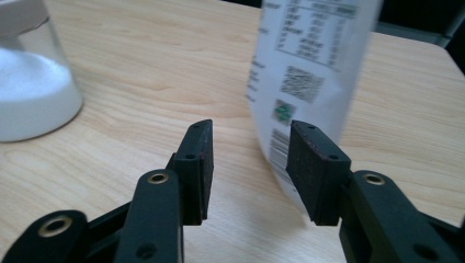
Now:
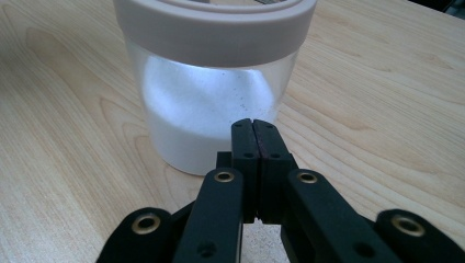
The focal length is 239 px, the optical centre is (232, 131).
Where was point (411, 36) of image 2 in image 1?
[226, 26]
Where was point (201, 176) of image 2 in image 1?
[17, 142]
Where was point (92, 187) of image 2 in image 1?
out of view
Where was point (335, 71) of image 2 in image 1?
[154, 57]
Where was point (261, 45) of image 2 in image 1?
out of view
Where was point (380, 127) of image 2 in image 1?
[179, 85]
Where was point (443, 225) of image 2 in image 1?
hidden
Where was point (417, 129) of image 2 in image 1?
[207, 81]
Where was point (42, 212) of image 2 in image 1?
out of view
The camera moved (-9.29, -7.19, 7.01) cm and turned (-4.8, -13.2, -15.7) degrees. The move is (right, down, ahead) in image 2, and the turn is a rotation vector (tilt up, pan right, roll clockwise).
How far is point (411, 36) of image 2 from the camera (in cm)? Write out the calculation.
Match in image 1: (226, 26)
Lens distortion: small
With the camera's turn undone = (226, 26) rotated by (4.8, 13.2, 15.7) degrees = (316, 7)
Shift in x = 316 - 411 = -95 px
Pixels from centre = 316 - 232 = 84 px
Depth = (focal length × move right - pixels from centre × move ahead) / shift = (239 × (-9.29) - 84 × 7.01) / (-95) = (-2220.31 - 588.84) / (-95) = -2809.15 / (-95) = 29.6 cm
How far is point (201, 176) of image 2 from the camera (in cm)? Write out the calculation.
Match in image 1: (17, 142)
Lens distortion: small
With the camera's turn undone = (17, 142) rotated by (4.8, 13.2, 15.7) degrees = (106, 79)
Shift in y = 79 - 176 = -97 px
Pixels from centre = 79 - 131 = -52 px
Depth = (focal length × move down - pixels from centre × move ahead) / shift = (239 × (-7.19) - (-52) × 7.01) / (-97) = (-1718.41 - (-364.52)) / (-97) = -1353.89 / (-97) = 14.0 cm
